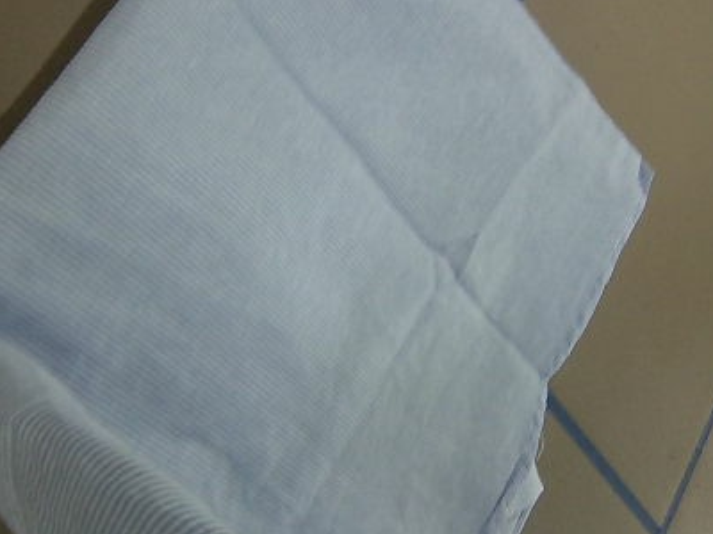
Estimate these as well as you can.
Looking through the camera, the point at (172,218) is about 35.0 centimeters away.
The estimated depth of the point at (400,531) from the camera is 44.5 centimeters.
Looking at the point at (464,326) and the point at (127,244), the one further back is the point at (464,326).
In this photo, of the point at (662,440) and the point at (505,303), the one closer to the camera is the point at (505,303).
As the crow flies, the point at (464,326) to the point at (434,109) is 12.4 centimeters.
